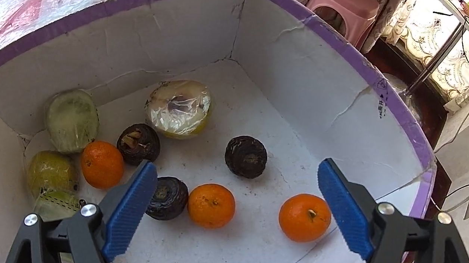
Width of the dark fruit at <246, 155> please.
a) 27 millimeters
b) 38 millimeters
b)
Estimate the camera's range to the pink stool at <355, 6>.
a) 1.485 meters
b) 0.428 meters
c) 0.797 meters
c)
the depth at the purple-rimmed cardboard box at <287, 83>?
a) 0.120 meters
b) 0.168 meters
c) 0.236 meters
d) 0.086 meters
c)
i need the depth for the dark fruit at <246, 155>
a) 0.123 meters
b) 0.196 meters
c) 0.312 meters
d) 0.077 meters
b)
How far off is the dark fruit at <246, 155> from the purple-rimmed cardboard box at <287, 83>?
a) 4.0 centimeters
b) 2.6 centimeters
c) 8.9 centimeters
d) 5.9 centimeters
c)
